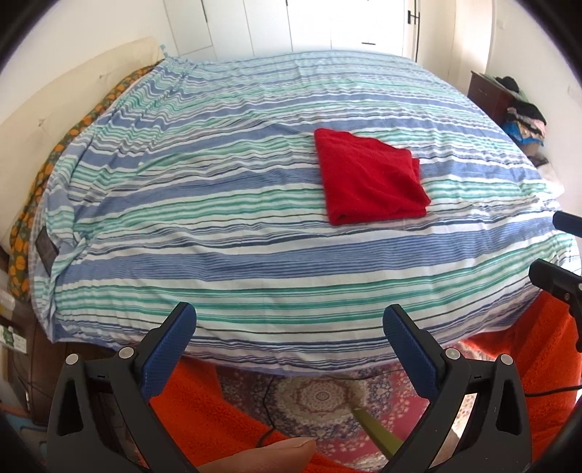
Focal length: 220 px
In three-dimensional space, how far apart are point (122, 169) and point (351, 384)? Approximately 99.5 centimetres
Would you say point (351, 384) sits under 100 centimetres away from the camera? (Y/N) Y
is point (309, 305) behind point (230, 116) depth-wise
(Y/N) N
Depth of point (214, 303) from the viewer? Approximately 30.0 centimetres
